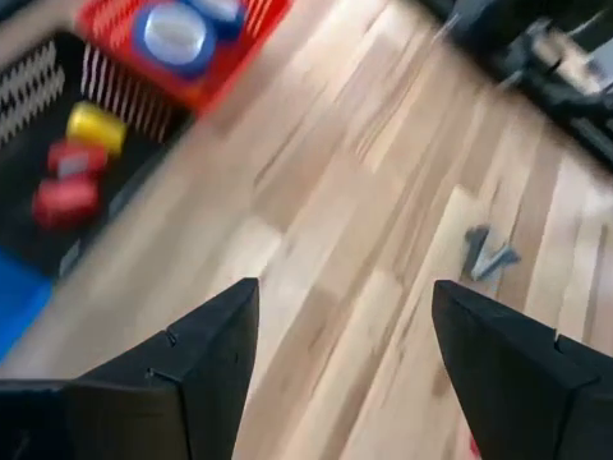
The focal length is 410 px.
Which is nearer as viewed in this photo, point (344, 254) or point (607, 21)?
point (344, 254)

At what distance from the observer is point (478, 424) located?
84mm

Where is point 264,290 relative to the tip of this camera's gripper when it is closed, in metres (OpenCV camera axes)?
(-0.046, 0.030, 0.236)

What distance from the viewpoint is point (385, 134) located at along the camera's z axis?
0.45 m

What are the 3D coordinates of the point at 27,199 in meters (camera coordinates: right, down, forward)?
(-0.197, -0.021, 0.292)

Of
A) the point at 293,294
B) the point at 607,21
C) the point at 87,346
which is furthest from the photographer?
the point at 607,21

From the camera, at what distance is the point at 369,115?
448 mm

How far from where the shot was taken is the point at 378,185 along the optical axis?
1.389ft

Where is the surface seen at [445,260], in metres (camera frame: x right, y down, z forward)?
(0.144, 0.031, 0.428)

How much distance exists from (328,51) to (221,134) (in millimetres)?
169

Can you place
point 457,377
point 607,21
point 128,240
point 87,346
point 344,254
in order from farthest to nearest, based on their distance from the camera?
point 607,21 > point 344,254 > point 128,240 > point 87,346 > point 457,377

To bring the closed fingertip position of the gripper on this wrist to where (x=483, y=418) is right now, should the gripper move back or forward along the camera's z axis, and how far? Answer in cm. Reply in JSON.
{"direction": "back", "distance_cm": 2.8}

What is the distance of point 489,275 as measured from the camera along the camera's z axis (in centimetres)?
44.6

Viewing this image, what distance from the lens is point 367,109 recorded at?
0.45 meters

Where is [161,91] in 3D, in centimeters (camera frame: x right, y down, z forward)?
(-10.7, -10.2, 30.6)

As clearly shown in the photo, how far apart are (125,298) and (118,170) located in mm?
100

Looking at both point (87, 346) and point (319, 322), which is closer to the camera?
point (87, 346)

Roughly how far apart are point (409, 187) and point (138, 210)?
268mm

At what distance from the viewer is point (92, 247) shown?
304 millimetres

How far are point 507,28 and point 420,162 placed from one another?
0.22 meters

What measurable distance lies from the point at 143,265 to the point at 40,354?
88 millimetres

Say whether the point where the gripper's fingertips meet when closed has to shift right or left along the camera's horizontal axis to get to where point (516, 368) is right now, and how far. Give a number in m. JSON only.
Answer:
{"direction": "right", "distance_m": 0.025}

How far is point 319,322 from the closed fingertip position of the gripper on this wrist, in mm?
253

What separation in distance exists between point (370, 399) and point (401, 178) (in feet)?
0.73

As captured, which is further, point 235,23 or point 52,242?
point 235,23

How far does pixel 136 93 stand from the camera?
315 mm

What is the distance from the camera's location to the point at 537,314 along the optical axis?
456 millimetres
